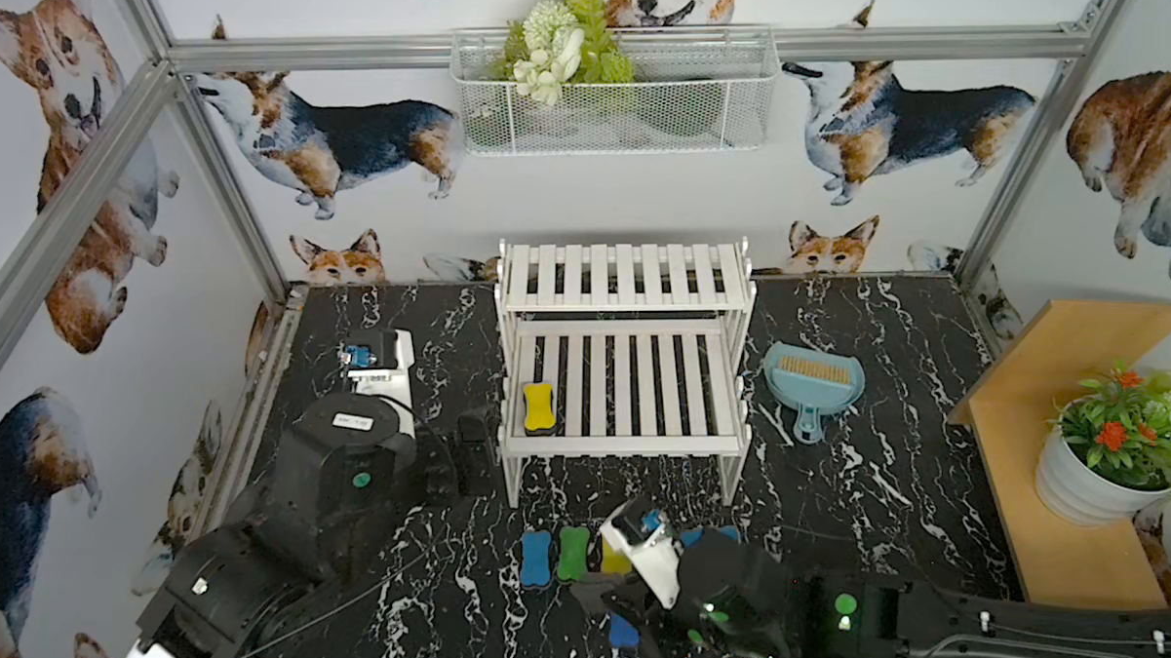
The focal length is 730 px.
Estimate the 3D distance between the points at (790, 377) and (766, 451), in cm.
13.1
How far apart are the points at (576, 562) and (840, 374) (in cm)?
49.6
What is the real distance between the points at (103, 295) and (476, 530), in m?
0.52
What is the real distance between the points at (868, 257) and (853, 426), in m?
0.35
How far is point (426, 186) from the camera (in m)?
1.13
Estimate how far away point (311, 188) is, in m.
1.13
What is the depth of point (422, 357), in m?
1.15
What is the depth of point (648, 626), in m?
0.62
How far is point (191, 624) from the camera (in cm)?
40.6
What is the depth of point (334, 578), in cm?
43.8
